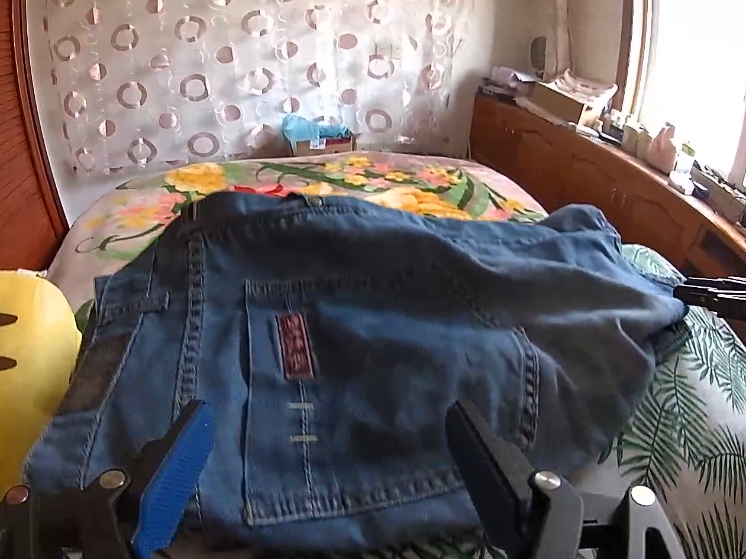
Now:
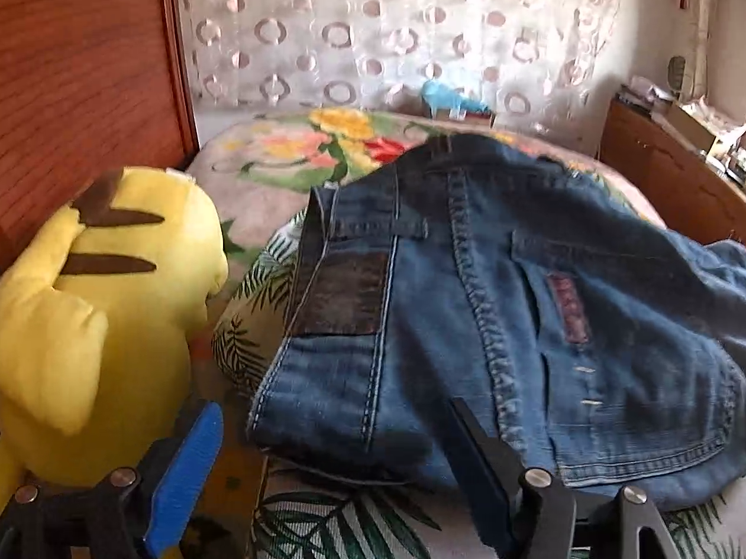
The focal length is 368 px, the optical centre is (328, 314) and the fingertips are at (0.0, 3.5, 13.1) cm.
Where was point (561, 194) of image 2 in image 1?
[300, 229]
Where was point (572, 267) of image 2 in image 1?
[313, 301]
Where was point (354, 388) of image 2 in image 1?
[76, 452]
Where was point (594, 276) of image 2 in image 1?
[340, 303]
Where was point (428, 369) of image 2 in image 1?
[125, 433]
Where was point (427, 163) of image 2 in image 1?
[177, 235]
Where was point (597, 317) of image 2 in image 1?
[331, 347]
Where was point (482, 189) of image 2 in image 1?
[221, 248]
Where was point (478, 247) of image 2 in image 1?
[211, 306]
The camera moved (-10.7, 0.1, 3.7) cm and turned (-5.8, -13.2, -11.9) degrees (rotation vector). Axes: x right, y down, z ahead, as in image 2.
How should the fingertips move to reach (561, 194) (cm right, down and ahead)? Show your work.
Same point in image 1: (300, 229)
Lens distortion: too large to triangulate
Depth ≈ 20.2 cm
Right of the camera ≈ 15.8 cm
Down from the camera ≈ -8.1 cm
Offset = (right, down, depth) − fingertips = (15.8, -8.1, 20.2) − (0.0, 3.5, 13.1) = (15.8, -11.6, 7.1) cm
Between the fingers? no
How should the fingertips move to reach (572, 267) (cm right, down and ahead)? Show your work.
Same point in image 1: (313, 301)
Lens distortion: too large to triangulate
Depth ≈ 19.0 cm
Right of the camera ≈ 15.2 cm
Down from the camera ≈ -2.9 cm
Offset = (right, down, depth) − fingertips = (15.2, -2.9, 19.0) − (0.0, 3.5, 13.1) = (15.2, -6.4, 5.9) cm
Between the fingers? no
